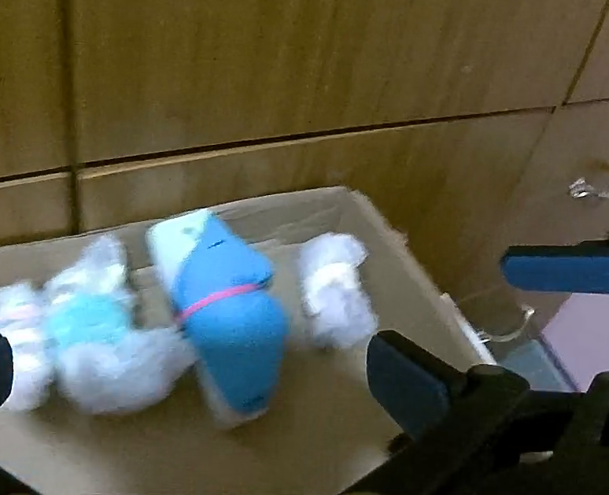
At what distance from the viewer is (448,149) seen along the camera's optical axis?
0.38m

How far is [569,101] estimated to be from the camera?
16.75 inches

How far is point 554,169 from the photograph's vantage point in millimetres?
487

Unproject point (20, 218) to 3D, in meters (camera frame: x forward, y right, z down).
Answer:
(0.222, -0.117, -0.011)

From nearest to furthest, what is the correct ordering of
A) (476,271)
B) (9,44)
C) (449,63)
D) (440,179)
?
(9,44) → (449,63) → (440,179) → (476,271)

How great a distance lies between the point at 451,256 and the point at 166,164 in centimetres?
31.2

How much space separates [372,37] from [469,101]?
0.11 meters

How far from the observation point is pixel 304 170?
0.31 meters

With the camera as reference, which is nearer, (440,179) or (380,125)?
(380,125)

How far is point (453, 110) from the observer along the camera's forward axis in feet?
1.16

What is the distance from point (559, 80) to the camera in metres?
0.40

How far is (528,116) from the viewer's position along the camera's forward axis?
0.41 meters

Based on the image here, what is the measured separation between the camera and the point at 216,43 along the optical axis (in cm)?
22.0

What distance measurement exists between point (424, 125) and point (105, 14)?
218 mm

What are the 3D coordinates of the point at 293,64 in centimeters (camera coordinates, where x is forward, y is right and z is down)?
(25.3, -0.4, -8.1)

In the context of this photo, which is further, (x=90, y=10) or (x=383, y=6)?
(x=383, y=6)

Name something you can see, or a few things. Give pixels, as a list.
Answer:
- pink band [224,295]
- small white roll [336,297]
- cardboard box [413,273]

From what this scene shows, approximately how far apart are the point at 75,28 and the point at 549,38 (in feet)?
1.03
